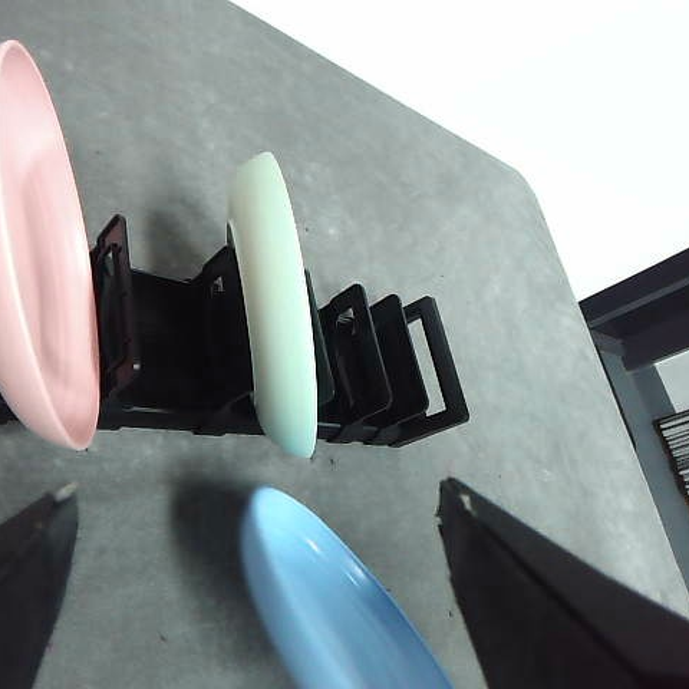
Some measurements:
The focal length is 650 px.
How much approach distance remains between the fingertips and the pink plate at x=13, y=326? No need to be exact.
13 centimeters
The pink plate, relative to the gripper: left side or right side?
left
